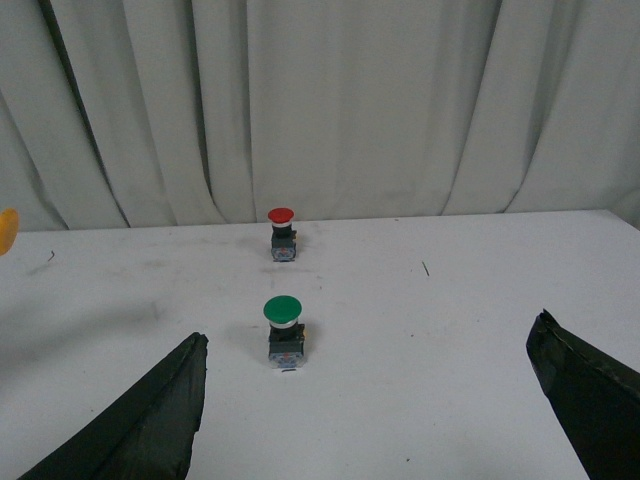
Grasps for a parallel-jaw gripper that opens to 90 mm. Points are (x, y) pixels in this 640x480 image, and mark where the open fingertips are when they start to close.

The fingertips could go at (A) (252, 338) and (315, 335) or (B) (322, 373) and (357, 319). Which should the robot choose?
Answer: A

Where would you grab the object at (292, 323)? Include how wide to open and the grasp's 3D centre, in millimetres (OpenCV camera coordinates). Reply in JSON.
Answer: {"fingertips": [[257, 330], [312, 328]], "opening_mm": 57, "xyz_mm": [-38, 88, 413]}

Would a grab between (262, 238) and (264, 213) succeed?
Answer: No

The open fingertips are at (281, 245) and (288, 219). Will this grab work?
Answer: Yes

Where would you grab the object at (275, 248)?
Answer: [[263, 231], [302, 231]]

